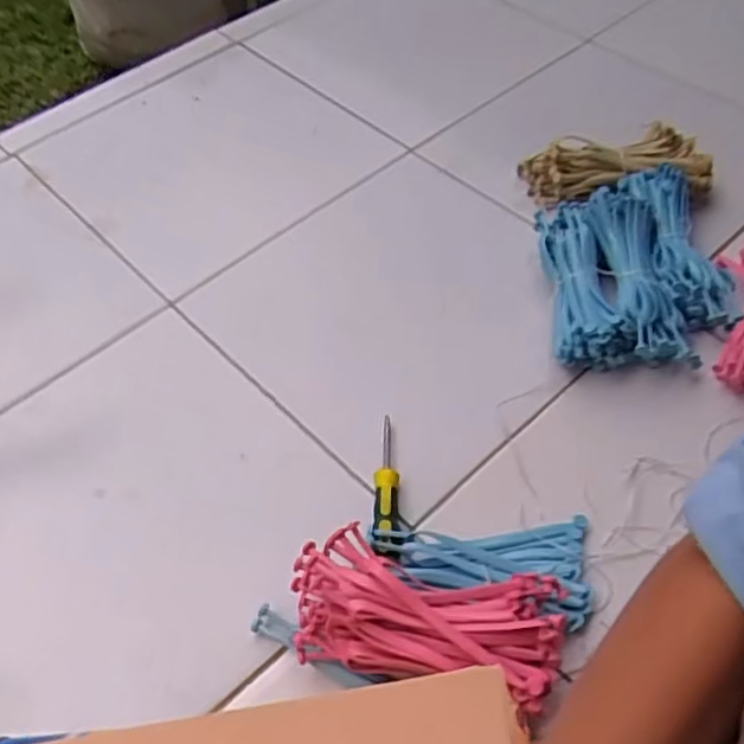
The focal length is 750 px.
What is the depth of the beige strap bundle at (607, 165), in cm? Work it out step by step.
Opposite edges: (517, 172), (711, 156)
Real size ≈ 24.4 cm
Size in the image = √((711 − 517)² + (172 − 156)²) = 195 px
Depth = focal length × real size / size in the image = 750 × 24.4 / 195 = 93.8 cm
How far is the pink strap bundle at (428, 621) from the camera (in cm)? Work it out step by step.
Opposite edges: (291, 583), (561, 647)
Real size ≈ 22.4 cm
Size in the image = √((561 − 291)² + (647 − 583)²) = 277 px
Depth = focal length × real size / size in the image = 750 × 22.4 / 277 = 60.6 cm
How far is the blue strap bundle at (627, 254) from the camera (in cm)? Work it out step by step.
Opposite edges: (545, 273), (730, 274)
Real size ≈ 20.7 cm
Size in the image = √((730 − 545)² + (274 − 273)²) = 185 px
Depth = focal length × real size / size in the image = 750 × 20.7 / 185 = 83.9 cm
